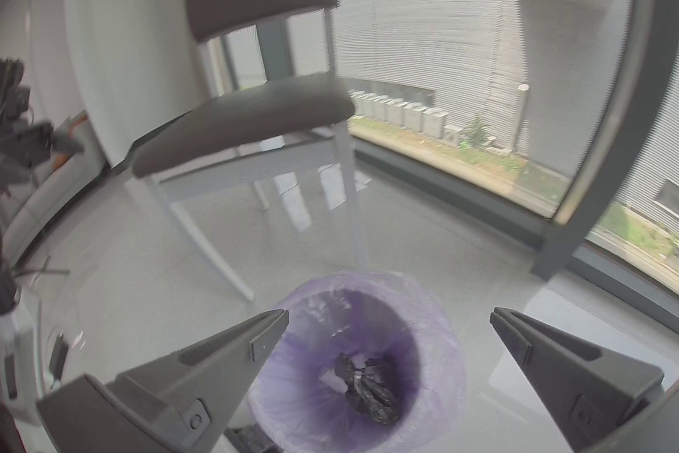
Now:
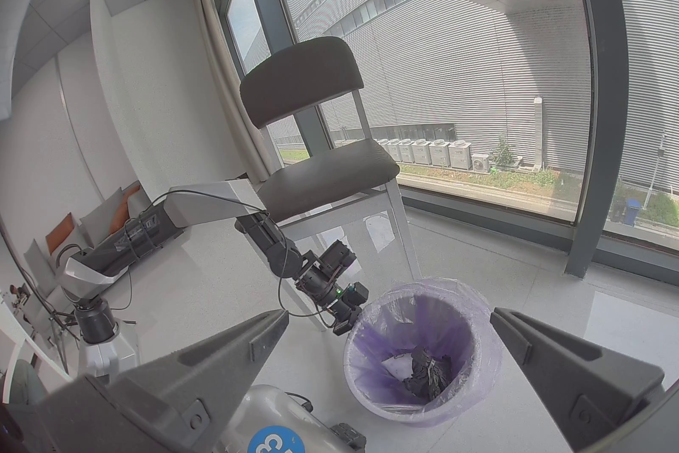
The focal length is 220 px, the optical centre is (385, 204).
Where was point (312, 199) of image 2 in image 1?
[226, 134]
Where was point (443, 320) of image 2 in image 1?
[385, 323]
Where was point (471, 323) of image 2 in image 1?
[418, 334]
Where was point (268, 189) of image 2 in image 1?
[190, 119]
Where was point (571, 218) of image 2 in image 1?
[547, 214]
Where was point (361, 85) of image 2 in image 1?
[335, 7]
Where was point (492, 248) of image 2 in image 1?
[455, 229]
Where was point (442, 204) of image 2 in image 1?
[406, 169]
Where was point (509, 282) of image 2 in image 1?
[468, 272]
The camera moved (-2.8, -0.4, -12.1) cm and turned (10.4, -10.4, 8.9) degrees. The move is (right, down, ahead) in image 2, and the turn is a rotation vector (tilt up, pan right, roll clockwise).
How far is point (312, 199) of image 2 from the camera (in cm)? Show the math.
Same point in image 1: (226, 134)
Lens distortion: too large to triangulate
Estimated depth: about 40.2 cm
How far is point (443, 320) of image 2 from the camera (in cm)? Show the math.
Same point in image 1: (385, 323)
Lens distortion: too large to triangulate
Estimated depth: about 35.6 cm
